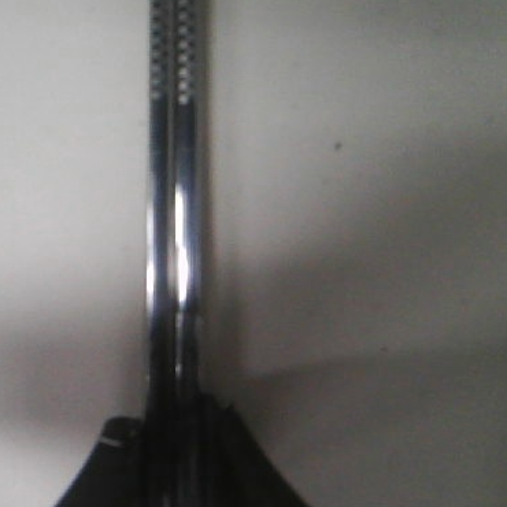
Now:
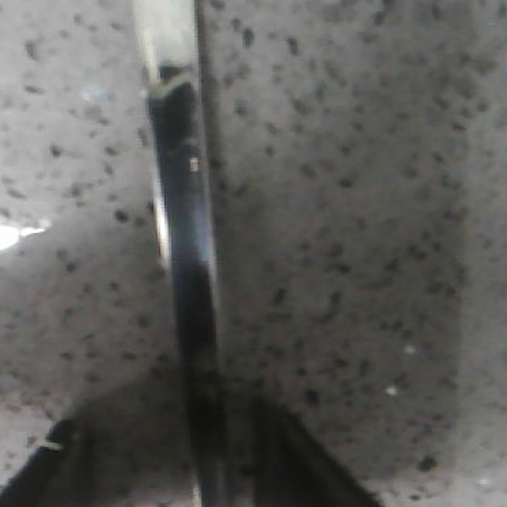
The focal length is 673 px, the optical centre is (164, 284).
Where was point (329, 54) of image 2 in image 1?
out of view
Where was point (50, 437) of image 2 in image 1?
on the gripper
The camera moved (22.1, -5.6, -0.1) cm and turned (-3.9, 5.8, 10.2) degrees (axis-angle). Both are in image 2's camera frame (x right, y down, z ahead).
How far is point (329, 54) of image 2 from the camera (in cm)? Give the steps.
Match in image 1: out of view, so can't triangulate
Estimated depth ≈ 10.5 cm
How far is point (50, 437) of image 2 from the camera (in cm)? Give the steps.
Match in image 1: it moves with the camera, so can't triangulate
Estimated depth ≈ 10.5 cm
